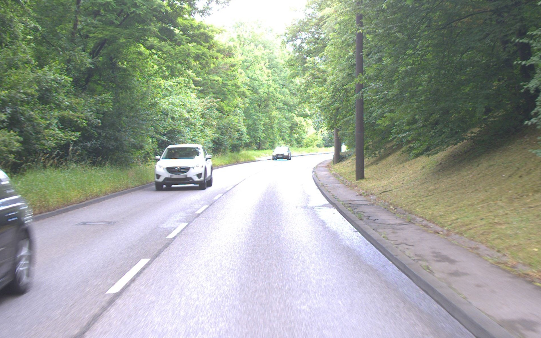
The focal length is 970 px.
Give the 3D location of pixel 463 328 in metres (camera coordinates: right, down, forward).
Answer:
(1.66, 1.36, 8.38)

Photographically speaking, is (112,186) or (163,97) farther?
(163,97)

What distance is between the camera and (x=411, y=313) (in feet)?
29.9

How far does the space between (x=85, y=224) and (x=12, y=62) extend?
29.7 ft

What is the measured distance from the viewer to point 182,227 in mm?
18561

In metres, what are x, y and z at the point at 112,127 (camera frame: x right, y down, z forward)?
(-6.29, -1.63, 38.82)

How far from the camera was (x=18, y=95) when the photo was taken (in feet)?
85.5

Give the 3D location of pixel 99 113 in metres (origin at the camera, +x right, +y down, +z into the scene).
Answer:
(-5.45, -1.77, 30.99)

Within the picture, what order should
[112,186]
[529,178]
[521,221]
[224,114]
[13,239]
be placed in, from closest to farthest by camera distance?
[13,239] < [521,221] < [529,178] < [112,186] < [224,114]

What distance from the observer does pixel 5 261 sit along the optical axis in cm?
913

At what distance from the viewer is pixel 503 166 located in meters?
22.5

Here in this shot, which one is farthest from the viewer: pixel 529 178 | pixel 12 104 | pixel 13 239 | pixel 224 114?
pixel 224 114

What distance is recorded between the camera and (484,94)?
2566cm

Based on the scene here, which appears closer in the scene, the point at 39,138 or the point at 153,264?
the point at 153,264

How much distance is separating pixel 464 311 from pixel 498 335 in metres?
1.03

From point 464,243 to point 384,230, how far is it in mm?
3102

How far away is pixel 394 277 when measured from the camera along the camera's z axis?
11609mm

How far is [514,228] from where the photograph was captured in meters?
14.2

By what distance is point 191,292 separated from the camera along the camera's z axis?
10.3 meters

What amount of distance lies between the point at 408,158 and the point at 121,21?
43.2 feet

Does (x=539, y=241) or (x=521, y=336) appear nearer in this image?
(x=521, y=336)

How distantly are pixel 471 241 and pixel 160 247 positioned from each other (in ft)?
15.4

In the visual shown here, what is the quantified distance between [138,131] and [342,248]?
25771mm
